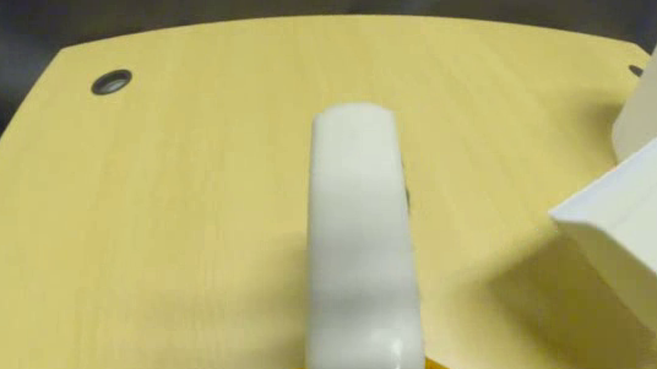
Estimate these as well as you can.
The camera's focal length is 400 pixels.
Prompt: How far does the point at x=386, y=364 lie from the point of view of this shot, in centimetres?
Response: 10.2

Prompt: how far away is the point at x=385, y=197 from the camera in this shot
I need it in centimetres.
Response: 13.5

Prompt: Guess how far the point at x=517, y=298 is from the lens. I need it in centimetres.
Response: 25.2

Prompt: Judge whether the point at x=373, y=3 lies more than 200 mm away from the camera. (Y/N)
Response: Y.

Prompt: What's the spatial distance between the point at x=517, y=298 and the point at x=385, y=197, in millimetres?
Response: 190

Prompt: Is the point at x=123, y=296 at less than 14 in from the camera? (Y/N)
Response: Y.

